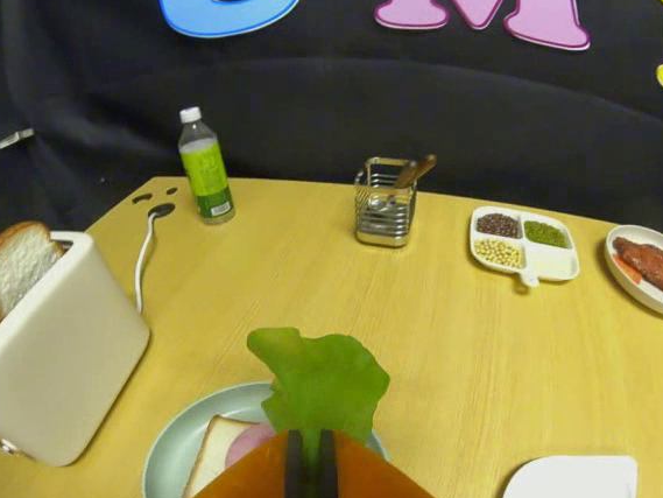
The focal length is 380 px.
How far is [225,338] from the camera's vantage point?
40.0cm

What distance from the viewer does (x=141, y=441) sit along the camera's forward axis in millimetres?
281

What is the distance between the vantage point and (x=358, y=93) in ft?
2.015

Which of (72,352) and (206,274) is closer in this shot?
(72,352)

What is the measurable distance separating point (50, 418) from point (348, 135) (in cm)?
65.3

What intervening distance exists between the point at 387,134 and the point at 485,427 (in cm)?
55.3

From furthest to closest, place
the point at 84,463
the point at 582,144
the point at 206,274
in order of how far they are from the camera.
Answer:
the point at 582,144, the point at 206,274, the point at 84,463

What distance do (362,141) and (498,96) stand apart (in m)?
0.261

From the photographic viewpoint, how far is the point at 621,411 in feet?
0.882

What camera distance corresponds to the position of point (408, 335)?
1.291ft

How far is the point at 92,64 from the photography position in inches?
25.44

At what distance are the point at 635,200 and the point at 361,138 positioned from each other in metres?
0.567

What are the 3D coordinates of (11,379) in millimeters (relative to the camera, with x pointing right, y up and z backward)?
(-243, -105, -196)

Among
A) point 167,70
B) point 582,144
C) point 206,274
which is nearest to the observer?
point 206,274

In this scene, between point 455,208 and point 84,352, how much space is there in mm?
572

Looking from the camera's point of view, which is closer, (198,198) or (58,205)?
(198,198)

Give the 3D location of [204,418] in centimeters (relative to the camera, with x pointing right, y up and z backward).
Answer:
(-11.0, -16.6, -28.8)

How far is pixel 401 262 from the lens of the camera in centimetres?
50.2

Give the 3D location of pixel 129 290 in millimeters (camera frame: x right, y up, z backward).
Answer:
(-282, -62, -480)

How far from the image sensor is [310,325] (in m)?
0.413

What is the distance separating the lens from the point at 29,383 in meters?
0.213

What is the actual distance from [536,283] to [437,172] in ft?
1.085

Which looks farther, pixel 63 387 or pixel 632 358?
pixel 632 358
